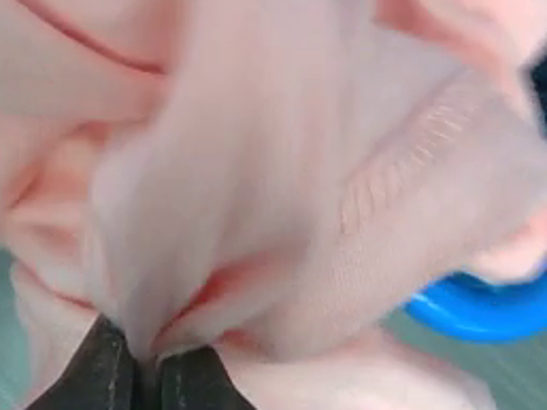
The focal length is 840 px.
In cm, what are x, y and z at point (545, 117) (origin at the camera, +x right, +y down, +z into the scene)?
(8.7, -2.8, 28.4)

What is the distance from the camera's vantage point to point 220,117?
0.12 metres

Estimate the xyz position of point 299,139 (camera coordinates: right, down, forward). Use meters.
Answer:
(0.004, -0.010, 0.129)

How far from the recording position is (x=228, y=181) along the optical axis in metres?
0.13

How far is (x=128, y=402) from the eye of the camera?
4.12 inches

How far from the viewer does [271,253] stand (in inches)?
5.23

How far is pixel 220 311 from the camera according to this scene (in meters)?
0.13

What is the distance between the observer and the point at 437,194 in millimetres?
144

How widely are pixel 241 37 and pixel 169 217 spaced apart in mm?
29

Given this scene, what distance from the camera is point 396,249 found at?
0.465ft

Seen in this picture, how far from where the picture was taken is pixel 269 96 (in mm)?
126

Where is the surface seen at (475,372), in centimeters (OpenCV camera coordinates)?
(10.2, 8.6, 44.1)

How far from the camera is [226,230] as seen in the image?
128 mm
